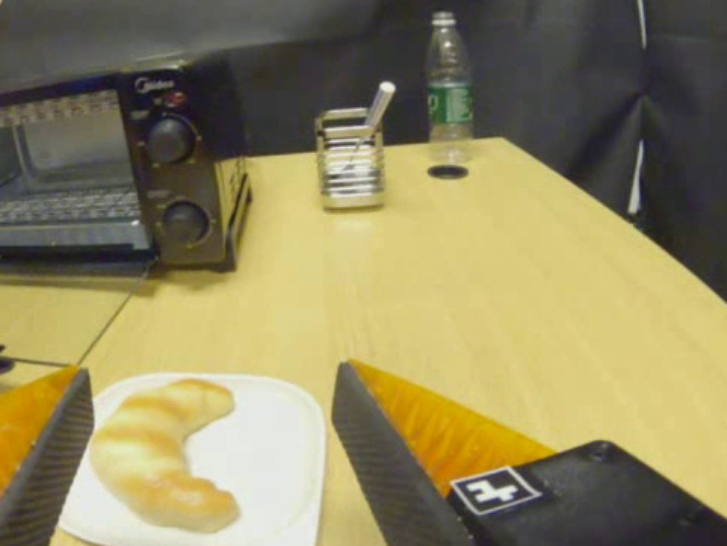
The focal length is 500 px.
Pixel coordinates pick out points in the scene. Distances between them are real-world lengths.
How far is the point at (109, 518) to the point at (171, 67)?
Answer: 33.9 centimetres
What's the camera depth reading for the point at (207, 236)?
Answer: 38.7 centimetres
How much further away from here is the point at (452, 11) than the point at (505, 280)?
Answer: 36.6 centimetres
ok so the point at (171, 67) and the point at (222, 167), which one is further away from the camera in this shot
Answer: the point at (222, 167)
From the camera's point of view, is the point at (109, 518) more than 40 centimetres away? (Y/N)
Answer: N
